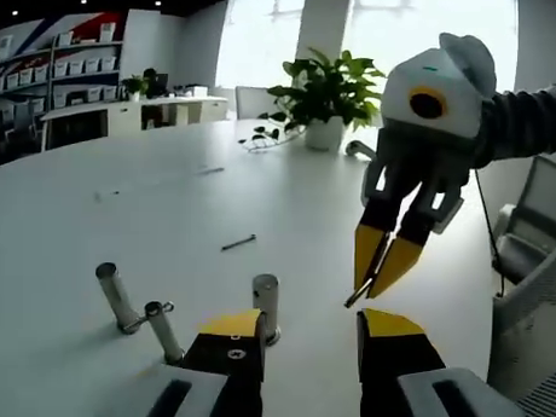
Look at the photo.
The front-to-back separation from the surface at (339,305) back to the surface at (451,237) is 140 mm.
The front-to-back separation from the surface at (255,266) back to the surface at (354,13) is 1919 mm.
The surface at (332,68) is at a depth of 772 mm.
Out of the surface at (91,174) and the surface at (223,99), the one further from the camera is the surface at (223,99).
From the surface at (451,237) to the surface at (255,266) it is 353 mm.
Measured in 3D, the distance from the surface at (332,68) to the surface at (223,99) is 2945 mm.
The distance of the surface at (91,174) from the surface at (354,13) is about 3038 mm.
